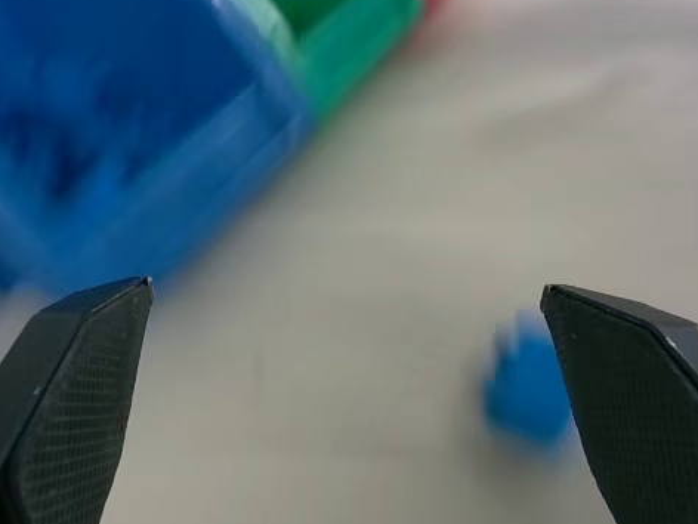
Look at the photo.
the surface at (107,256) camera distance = 16 cm.
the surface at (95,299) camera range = 8 cm.
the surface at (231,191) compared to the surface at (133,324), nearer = The surface at (133,324).
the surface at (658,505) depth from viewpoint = 7 cm.
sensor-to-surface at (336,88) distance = 25 cm.
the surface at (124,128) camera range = 25 cm.
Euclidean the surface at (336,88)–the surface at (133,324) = 18 cm.
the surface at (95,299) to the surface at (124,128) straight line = 20 cm.
